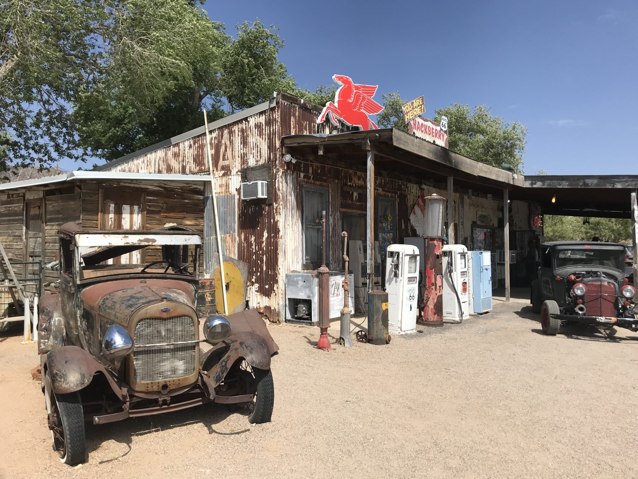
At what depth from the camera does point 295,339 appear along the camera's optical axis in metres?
8.20

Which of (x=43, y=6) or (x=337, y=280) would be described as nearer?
(x=337, y=280)

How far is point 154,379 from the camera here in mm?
3773

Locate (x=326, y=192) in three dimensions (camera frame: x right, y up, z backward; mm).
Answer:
(167, 1120, -10867)

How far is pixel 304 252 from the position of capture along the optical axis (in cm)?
1025

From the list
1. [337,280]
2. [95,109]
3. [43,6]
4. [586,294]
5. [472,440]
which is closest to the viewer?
[472,440]

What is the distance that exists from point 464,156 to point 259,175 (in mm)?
4859

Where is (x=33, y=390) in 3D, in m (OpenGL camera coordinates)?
(-3.40, -1.80, -5.43)

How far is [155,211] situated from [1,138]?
15196 mm

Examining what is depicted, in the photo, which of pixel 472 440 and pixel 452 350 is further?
pixel 452 350

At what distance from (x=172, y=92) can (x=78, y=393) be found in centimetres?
2256

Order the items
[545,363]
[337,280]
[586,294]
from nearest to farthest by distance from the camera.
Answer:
1. [545,363]
2. [586,294]
3. [337,280]

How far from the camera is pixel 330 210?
430 inches

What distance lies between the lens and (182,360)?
3891 millimetres

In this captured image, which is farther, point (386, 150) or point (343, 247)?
point (343, 247)

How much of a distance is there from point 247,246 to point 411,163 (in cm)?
415

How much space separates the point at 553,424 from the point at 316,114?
27.4 feet

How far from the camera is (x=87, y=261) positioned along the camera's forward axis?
542 centimetres

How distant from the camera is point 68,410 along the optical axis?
347cm

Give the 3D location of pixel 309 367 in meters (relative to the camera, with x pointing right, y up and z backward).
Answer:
(-0.13, -1.81, -6.41)

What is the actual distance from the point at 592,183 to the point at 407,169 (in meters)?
4.76

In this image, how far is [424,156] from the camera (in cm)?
918

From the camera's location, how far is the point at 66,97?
18094 mm
